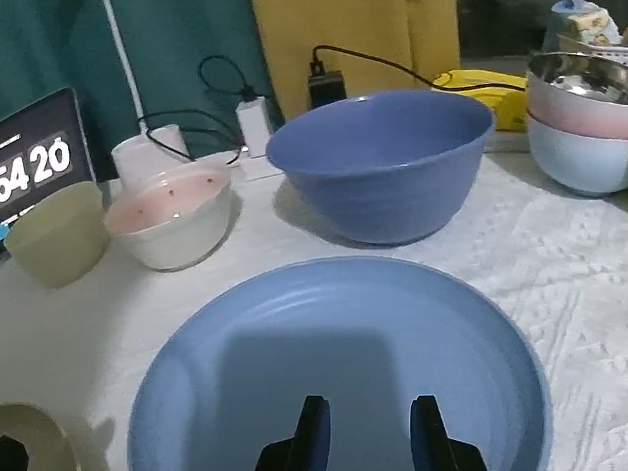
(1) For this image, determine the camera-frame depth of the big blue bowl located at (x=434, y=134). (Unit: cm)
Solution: About 34.0 cm.
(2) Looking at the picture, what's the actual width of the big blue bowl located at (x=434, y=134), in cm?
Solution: 12.1 cm
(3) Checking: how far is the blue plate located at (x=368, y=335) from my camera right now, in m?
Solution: About 0.240 m from the camera.
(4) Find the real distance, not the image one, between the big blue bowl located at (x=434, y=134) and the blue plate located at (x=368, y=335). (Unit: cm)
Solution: roughly 19.7 cm
